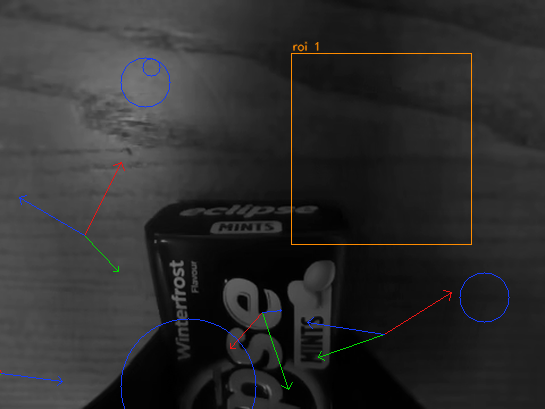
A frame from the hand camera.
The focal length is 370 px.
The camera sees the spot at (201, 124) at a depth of 84 mm.
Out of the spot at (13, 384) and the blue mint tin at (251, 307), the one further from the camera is the spot at (13, 384).
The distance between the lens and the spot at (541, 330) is 100 mm.
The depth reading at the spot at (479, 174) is 88 mm.
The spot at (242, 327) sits 71 mm from the camera.
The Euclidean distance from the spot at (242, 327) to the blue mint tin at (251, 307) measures 5 mm.
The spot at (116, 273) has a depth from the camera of 94 mm.
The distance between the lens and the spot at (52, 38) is 78 mm.
